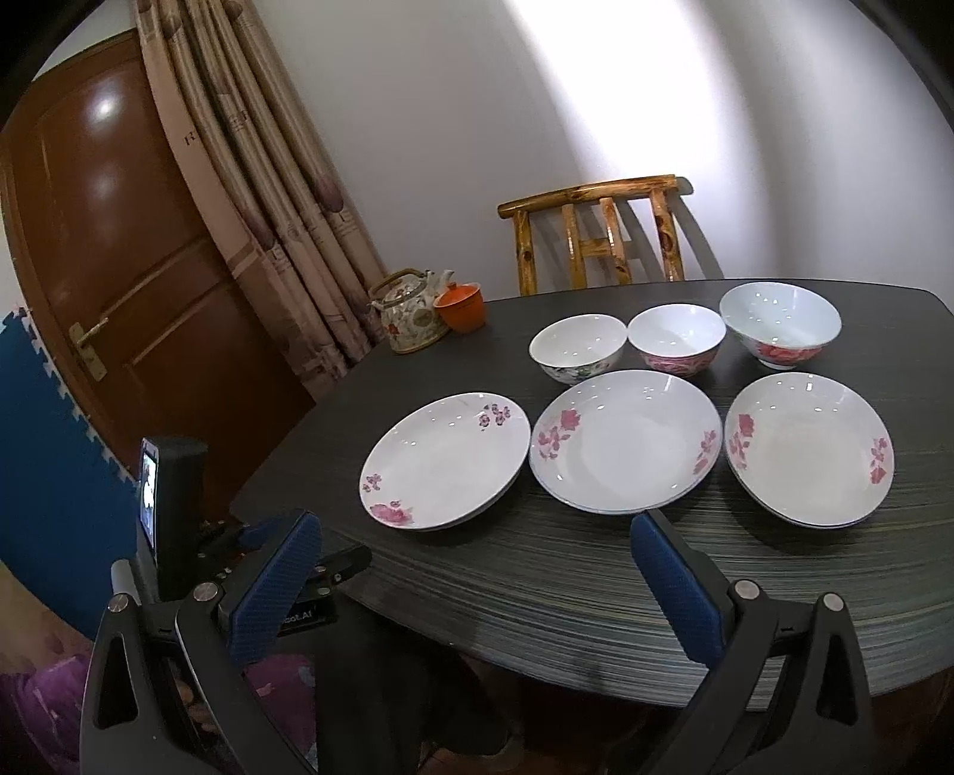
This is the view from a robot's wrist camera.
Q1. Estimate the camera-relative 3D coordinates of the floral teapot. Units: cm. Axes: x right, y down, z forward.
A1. -12.0, -19.3, 61.7

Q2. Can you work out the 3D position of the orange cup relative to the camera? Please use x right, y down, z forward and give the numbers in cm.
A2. -2.5, -16.1, 58.1

